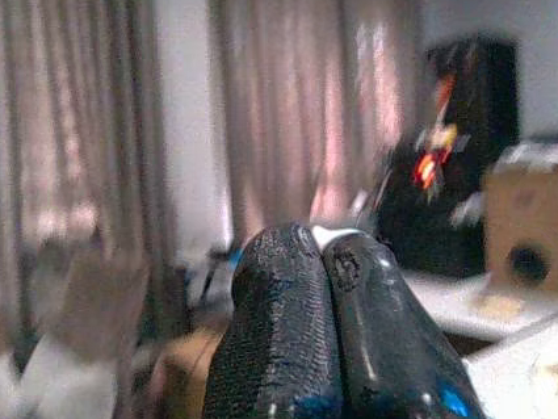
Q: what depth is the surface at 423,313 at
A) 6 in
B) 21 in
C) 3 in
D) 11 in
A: C
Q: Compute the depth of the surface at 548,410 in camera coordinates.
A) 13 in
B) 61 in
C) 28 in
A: C
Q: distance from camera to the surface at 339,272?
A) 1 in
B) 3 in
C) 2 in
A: B
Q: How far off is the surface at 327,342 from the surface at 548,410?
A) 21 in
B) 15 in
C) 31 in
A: C
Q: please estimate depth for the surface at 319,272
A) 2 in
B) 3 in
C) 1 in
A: B
